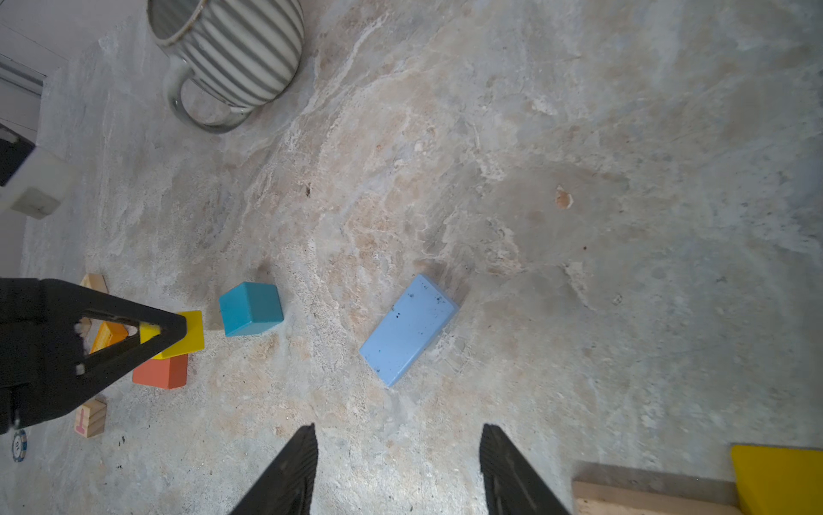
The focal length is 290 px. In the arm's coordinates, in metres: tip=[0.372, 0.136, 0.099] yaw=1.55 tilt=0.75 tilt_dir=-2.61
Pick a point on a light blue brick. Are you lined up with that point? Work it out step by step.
Light blue brick: pixel (424, 310)
Going straight down, the gripper lands at: (455, 390)
Gap right in the image ≈ -0.012 m
Gap up in the image ≈ 0.044 m
Image right, in the arm's axes = (cos(yaw), sin(yaw)) = (cos(1.55), sin(1.55)) = (0.021, 1.000)
Image up, in the arm's axes = (-sin(yaw), cos(yaw)) = (-1.000, 0.021)
Move = gap right · image right + gap up · image up = -0.012 · (0.021, 1.000) + 0.044 · (-1.000, 0.021) = (-0.044, -0.011) m
Goal = tip + move = (0.372, 0.136) + (-0.044, -0.011) = (0.328, 0.125) m
Length of the move = √((-0.044)² + (-0.011)²) = 0.045 m
Lined up (within 0.02 m)? 0.045 ≥ 0.02, so no
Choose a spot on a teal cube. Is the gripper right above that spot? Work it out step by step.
Teal cube: pixel (250, 303)
Going straight down, the gripper lands at: (455, 390)
Gap right in the image ≈ -0.138 m
Gap up in the image ≈ 0.051 m
Image right, in the arm's axes = (cos(yaw), sin(yaw)) = (cos(1.55), sin(1.55)) = (0.021, 1.000)
Image up, in the arm's axes = (-sin(yaw), cos(yaw)) = (-1.000, 0.021)
Move = gap right · image right + gap up · image up = -0.138 · (0.021, 1.000) + 0.051 · (-1.000, 0.021) = (-0.054, -0.137) m
Goal = tip + move = (0.372, 0.136) + (-0.054, -0.137) = (0.318, -0.001) m
Length of the move = √((-0.054)² + (-0.137)²) = 0.147 m
Lined up (within 0.02 m)? 0.147 ≥ 0.02, so no
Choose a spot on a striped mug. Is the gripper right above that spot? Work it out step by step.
Striped mug: pixel (232, 43)
Going straight down, the gripper lands at: (455, 390)
Gap right in the image ≈ -0.123 m
Gap up in the image ≈ 0.207 m
Image right, in the arm's axes = (cos(yaw), sin(yaw)) = (cos(1.55), sin(1.55)) = (0.021, 1.000)
Image up, in the arm's axes = (-sin(yaw), cos(yaw)) = (-1.000, 0.021)
Move = gap right · image right + gap up · image up = -0.123 · (0.021, 1.000) + 0.207 · (-1.000, 0.021) = (-0.210, -0.119) m
Goal = tip + move = (0.372, 0.136) + (-0.210, -0.119) = (0.162, 0.017) m
Length of the move = √((-0.210)² + (-0.119)²) = 0.241 m
Lined up (within 0.02 m)? 0.241 ≥ 0.02, so no
